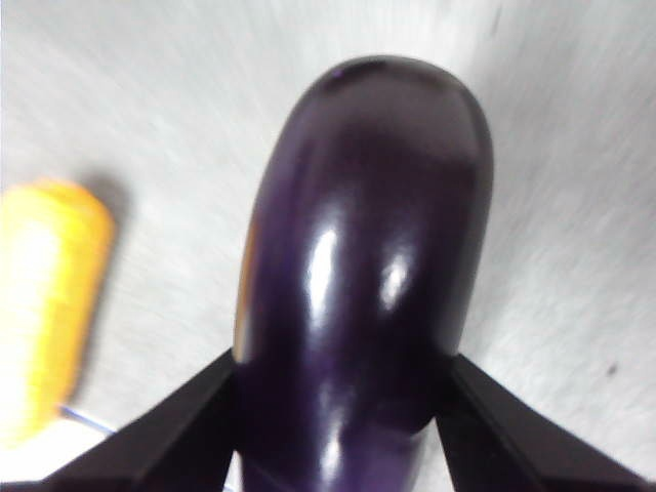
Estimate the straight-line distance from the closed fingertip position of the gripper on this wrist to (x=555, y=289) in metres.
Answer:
0.14

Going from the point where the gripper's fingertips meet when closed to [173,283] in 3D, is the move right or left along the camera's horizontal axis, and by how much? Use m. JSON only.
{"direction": "left", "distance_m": 0.084}

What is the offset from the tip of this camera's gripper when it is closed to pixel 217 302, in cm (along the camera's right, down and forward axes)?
(-6.1, 0.0, 11.2)

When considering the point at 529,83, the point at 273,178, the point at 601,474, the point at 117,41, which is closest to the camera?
the point at 601,474

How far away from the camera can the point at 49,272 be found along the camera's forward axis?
21.2 centimetres

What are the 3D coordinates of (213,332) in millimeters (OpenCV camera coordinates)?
(-63, 45, 236)

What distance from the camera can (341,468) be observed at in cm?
8.4

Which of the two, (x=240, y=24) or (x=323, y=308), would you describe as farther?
(x=240, y=24)

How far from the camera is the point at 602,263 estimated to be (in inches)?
8.28

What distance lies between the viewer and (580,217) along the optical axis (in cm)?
21.1

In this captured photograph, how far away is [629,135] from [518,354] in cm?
11.0

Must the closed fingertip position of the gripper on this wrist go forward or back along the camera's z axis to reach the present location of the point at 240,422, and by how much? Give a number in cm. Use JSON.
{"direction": "back", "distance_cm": 2.7}

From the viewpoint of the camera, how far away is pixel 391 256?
0.08 metres

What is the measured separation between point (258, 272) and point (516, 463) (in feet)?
0.17

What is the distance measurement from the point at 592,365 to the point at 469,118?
6.94 inches

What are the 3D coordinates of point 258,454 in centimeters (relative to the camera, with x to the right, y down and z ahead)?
(-1.5, 4.1, 9.0)

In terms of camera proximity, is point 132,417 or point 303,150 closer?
point 303,150

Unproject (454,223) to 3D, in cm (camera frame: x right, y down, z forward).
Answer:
(2.1, -0.4, 8.1)

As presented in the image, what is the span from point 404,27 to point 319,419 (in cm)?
19.2

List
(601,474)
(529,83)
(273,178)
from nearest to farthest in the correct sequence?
(601,474) → (273,178) → (529,83)

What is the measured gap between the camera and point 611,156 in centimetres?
20.8

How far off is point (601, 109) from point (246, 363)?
0.650 ft

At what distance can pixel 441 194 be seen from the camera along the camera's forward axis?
0.08 meters

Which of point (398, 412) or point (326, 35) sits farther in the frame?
point (326, 35)

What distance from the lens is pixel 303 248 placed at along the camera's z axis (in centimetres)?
8.0

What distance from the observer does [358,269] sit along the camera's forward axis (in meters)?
0.08

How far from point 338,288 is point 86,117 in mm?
219
